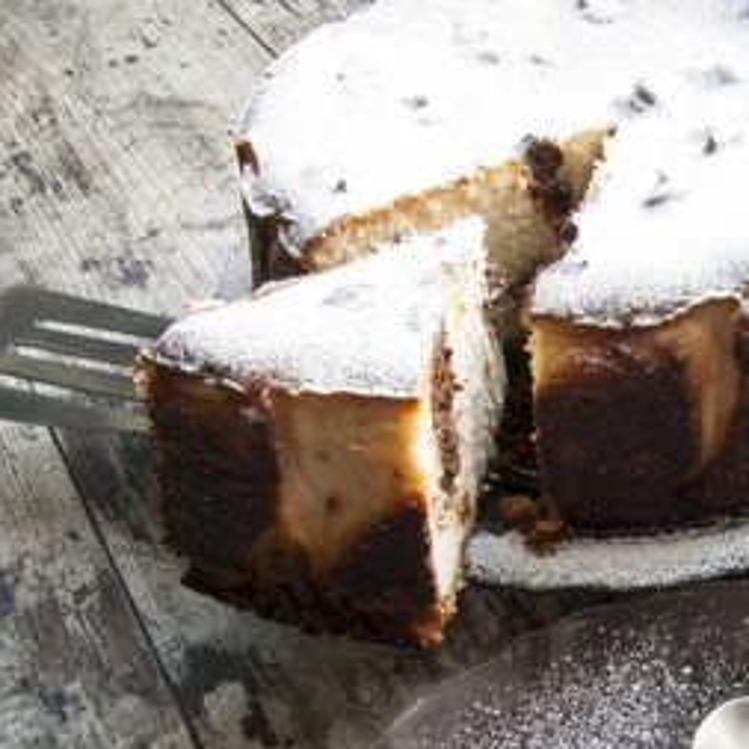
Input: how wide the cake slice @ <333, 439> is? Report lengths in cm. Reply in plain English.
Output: Just about 6.8 centimeters.
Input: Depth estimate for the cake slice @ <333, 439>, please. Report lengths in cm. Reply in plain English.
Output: Roughly 42.6 centimeters.
